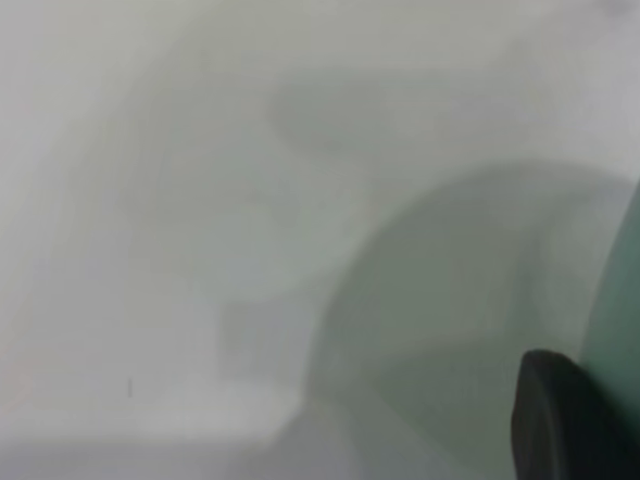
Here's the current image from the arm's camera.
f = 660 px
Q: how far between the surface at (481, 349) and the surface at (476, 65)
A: 11.7 cm
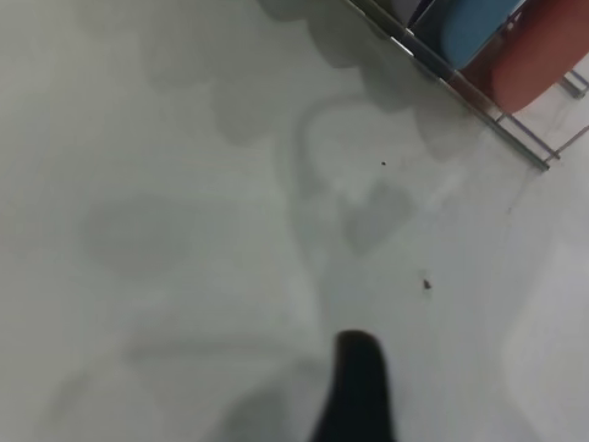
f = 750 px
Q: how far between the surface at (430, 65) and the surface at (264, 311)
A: 18.8 cm
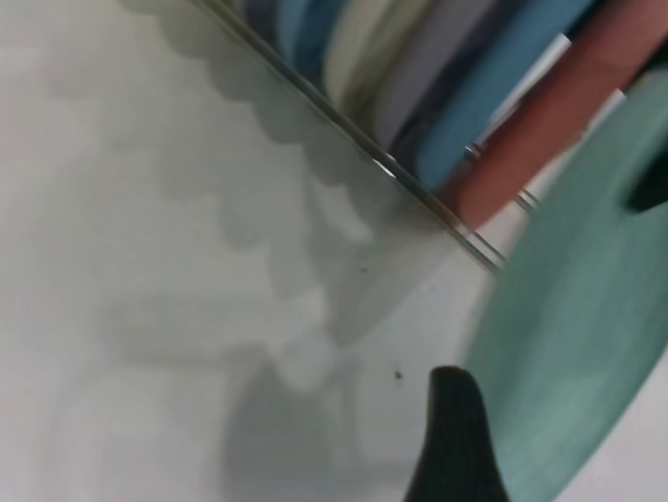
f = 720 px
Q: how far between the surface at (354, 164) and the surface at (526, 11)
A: 15.4 cm
